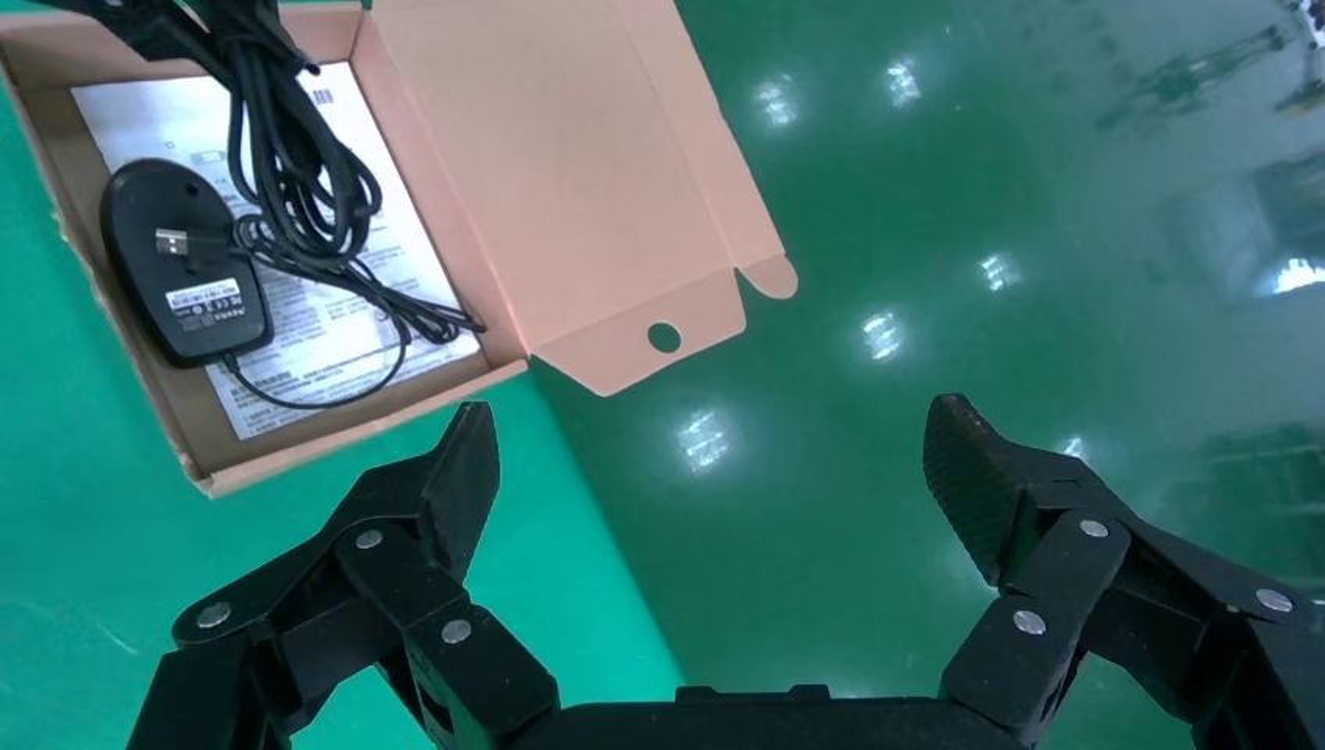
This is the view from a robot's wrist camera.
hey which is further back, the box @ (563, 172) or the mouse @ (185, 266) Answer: The box
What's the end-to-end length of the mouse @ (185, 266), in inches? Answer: 4.4 in
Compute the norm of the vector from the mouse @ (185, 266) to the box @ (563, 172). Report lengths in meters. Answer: 0.219 m
